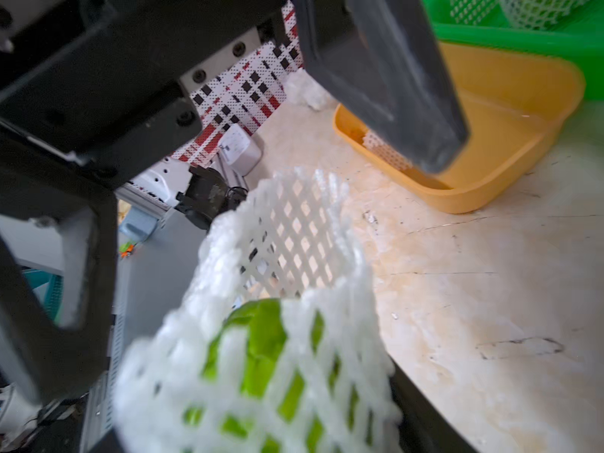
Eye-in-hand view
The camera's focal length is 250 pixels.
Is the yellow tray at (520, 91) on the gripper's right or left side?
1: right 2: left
1
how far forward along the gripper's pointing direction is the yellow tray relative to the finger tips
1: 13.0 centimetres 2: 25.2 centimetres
2
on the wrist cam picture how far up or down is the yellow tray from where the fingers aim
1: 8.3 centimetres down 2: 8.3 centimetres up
2
